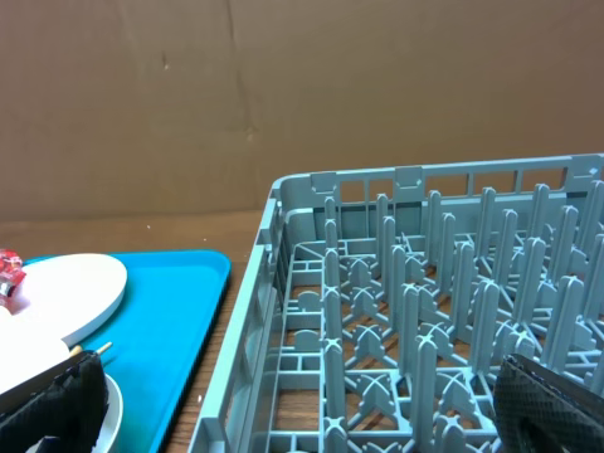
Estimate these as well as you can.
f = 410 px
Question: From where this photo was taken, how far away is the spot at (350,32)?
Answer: About 20.6 inches.

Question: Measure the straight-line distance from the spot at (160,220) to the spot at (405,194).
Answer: About 15.4 inches.

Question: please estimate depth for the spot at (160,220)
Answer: About 25.6 inches.

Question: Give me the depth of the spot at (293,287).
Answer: About 17.2 inches.

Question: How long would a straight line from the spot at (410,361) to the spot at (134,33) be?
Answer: About 21.1 inches.

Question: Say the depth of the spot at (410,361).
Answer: About 11.8 inches.

